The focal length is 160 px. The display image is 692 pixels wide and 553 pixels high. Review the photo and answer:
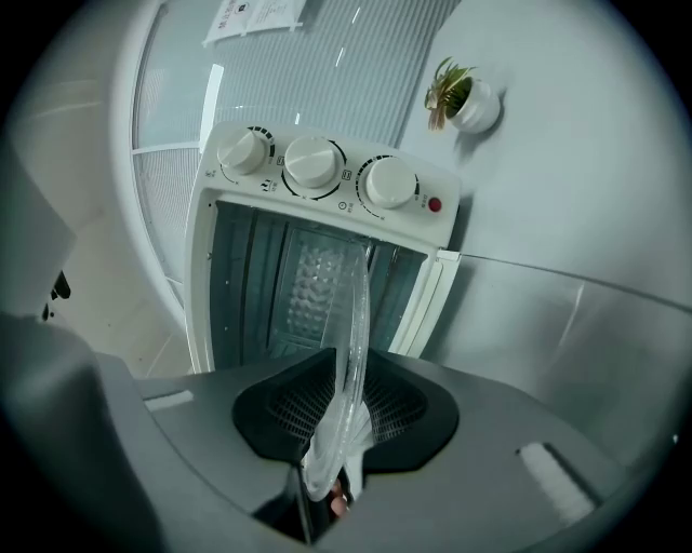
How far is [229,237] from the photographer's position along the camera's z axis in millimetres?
161

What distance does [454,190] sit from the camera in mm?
122

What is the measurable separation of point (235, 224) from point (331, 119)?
571 millimetres

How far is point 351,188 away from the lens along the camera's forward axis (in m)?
0.119

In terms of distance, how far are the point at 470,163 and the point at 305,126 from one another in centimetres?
17.8

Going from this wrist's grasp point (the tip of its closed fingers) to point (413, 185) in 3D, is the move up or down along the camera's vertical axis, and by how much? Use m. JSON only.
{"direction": "up", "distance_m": 0.116}

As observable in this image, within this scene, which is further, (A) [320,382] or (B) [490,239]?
(B) [490,239]

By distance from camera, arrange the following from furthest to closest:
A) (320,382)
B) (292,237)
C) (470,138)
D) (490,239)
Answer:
1. (292,237)
2. (470,138)
3. (490,239)
4. (320,382)

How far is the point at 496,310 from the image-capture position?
0.298ft

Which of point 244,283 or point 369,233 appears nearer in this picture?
point 369,233

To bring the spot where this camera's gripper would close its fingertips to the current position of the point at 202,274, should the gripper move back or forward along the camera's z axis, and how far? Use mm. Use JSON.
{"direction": "forward", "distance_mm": 28}

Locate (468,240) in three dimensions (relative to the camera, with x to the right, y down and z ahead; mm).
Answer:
(117, -30, 135)

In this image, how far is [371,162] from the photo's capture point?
0.115 meters

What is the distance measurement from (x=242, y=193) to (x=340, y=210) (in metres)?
0.085

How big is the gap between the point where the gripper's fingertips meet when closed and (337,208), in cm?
10.3

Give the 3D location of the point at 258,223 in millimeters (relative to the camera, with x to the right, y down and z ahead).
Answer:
(-115, -63, 193)

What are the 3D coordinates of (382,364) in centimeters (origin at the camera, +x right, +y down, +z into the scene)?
(2.0, 5.3, 8.3)

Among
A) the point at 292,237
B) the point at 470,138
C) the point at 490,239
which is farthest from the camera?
the point at 292,237

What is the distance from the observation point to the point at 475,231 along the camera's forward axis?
5.03 inches

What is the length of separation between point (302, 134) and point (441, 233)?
0.477 feet

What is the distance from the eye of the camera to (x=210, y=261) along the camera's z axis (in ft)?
0.455

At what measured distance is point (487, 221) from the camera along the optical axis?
0.114 metres

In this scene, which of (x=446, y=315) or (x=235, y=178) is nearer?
(x=235, y=178)

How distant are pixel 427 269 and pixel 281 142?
169 mm

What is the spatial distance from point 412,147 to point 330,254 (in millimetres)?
357

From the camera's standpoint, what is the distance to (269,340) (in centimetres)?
37.8

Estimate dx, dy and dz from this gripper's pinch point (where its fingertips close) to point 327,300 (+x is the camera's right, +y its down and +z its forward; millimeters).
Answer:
(-44, 22, 297)
